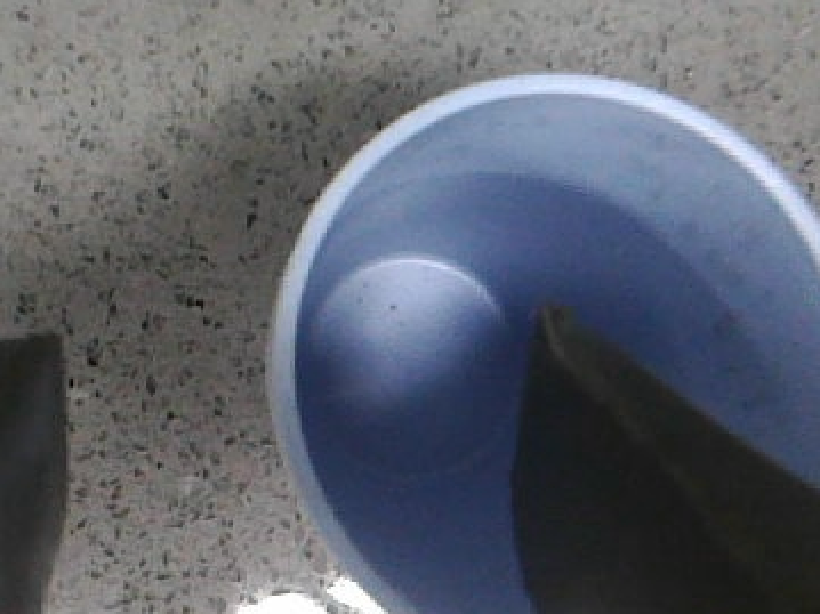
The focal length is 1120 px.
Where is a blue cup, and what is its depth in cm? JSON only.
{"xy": [588, 195], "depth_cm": 19.2}
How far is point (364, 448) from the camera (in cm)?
24.1
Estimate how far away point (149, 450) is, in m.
0.238
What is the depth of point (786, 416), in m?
0.157
